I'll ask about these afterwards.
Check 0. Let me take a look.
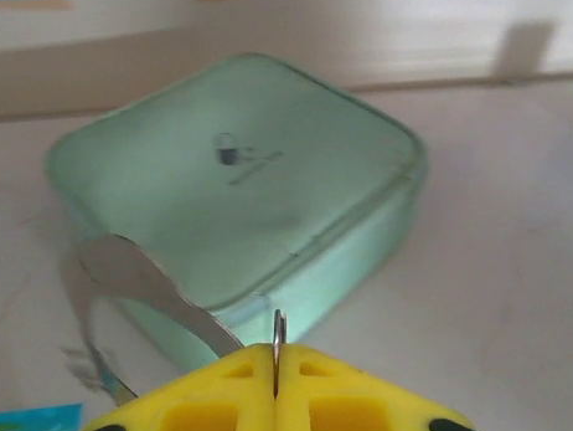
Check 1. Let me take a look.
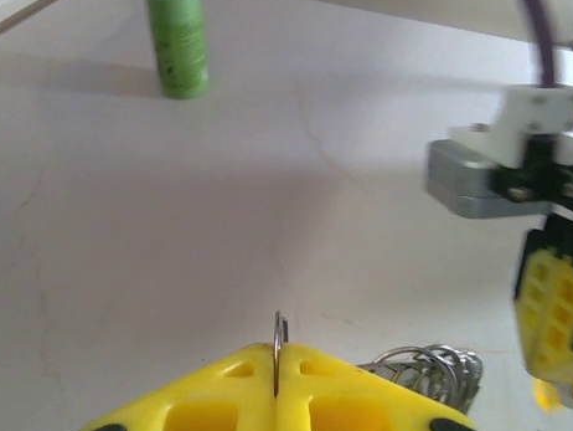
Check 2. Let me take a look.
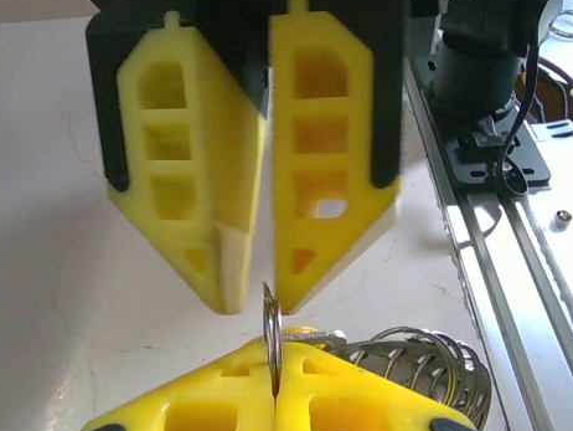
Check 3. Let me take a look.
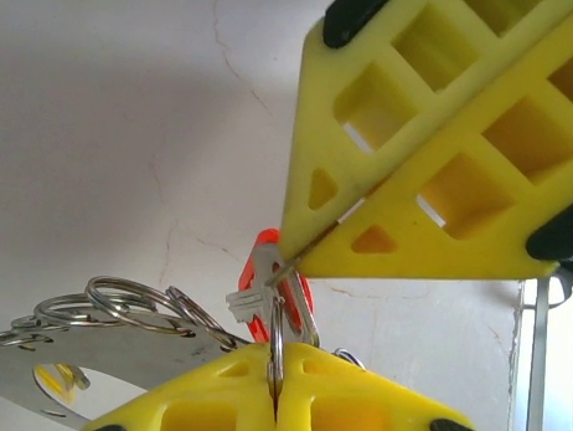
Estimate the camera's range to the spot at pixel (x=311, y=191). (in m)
0.078
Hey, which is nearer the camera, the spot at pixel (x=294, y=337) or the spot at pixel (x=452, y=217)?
spot at pixel (x=452, y=217)
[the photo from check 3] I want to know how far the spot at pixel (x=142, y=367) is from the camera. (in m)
0.119
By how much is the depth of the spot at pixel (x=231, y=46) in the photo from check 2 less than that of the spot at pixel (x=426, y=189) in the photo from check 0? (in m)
0.376
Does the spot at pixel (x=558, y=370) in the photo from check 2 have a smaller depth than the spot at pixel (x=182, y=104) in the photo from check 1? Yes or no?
Yes.
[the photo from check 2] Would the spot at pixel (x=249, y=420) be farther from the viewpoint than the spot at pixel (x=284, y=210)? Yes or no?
No.
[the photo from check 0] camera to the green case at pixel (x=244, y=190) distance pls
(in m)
0.361
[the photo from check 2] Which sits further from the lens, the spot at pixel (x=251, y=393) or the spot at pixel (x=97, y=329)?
spot at pixel (x=97, y=329)
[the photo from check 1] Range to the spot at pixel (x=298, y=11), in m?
0.620
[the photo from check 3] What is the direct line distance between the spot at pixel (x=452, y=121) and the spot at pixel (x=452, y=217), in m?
0.020
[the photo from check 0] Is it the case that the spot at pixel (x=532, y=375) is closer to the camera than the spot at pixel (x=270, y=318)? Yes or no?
No.
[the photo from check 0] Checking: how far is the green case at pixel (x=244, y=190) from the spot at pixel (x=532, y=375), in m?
0.249
